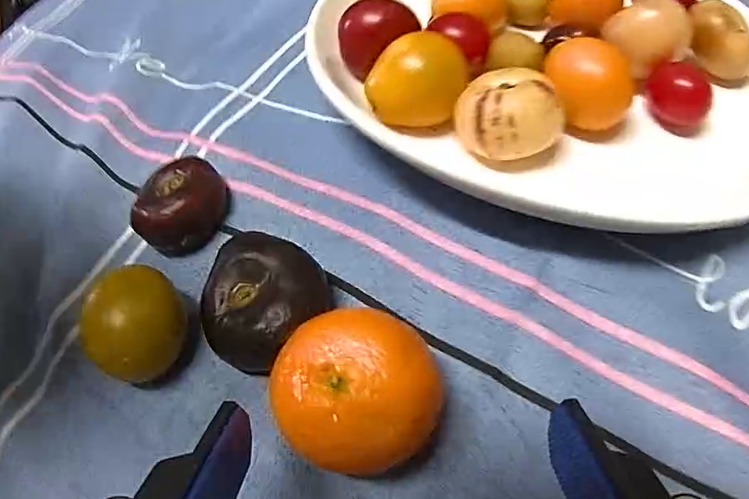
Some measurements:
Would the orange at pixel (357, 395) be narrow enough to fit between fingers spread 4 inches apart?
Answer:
Yes.
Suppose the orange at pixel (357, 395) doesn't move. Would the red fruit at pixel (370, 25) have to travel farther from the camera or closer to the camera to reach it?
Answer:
closer
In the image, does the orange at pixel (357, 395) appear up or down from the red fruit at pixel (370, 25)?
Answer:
down
